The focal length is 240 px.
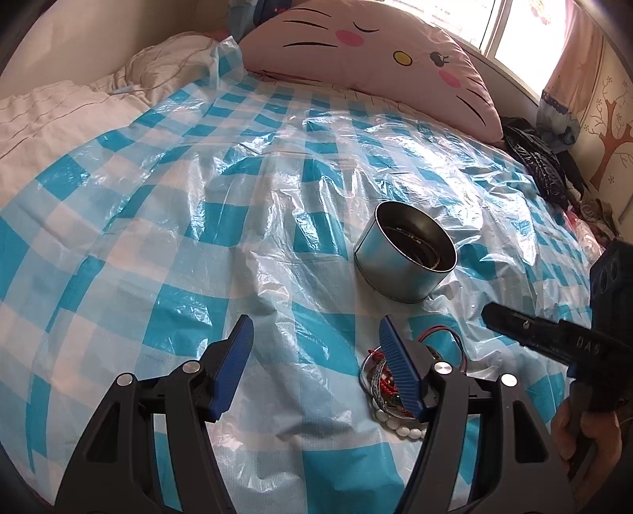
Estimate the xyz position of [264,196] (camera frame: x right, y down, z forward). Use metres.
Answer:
(-0.054, -0.067, 0.256)

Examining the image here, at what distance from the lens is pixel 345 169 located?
0.338 metres

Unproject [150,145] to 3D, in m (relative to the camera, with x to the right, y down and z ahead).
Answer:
(-0.231, -0.159, 0.261)

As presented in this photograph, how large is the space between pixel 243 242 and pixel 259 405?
0.142 meters

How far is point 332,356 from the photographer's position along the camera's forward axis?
6.34 inches

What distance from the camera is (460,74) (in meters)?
0.607

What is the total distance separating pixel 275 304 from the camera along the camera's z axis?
170mm

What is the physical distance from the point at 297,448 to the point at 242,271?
0.139 metres

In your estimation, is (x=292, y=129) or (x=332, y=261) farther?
(x=292, y=129)

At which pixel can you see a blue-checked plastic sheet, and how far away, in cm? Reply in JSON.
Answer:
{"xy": [166, 253], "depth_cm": 18.5}

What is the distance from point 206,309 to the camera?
170mm

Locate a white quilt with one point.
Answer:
(51, 110)

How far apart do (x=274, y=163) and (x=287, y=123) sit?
22.2 cm

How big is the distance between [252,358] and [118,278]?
0.400ft

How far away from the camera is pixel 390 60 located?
60.6cm

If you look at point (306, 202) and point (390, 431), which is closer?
point (390, 431)

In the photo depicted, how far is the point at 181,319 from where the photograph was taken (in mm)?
155

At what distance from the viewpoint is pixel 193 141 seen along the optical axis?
306mm

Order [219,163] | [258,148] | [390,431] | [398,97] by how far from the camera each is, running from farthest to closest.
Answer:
[398,97], [258,148], [219,163], [390,431]

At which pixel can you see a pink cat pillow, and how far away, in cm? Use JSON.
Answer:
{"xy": [379, 59], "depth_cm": 61.0}
